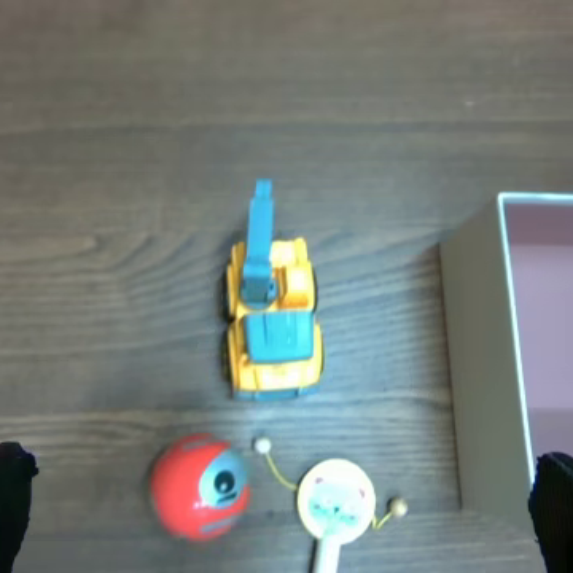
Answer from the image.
Which one is farther, camera-wise: the red ball near (x=198, y=487) or the small rattle drum near (x=333, y=502)?
Comparing the red ball near (x=198, y=487) with the small rattle drum near (x=333, y=502), the object at greater depth is the small rattle drum.
Let me know whether the red ball near (x=198, y=487) exceeds 3 centimetres in width.
yep
